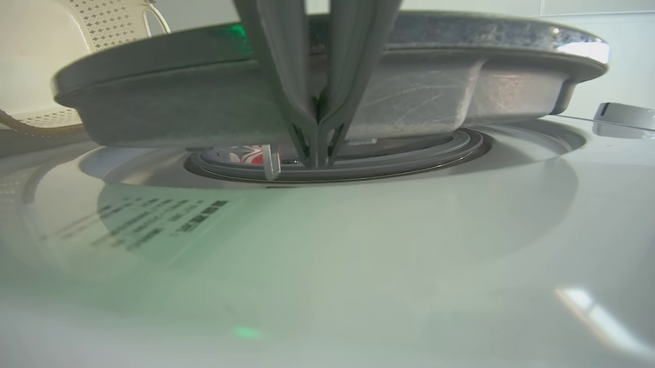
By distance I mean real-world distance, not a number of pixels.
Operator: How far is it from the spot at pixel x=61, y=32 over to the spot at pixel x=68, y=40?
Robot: 0.013 metres.
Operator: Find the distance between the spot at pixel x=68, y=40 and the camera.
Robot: 0.374 metres.
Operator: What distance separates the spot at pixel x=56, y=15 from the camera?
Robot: 0.350 metres.
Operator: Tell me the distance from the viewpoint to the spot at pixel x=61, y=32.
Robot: 0.363 metres.
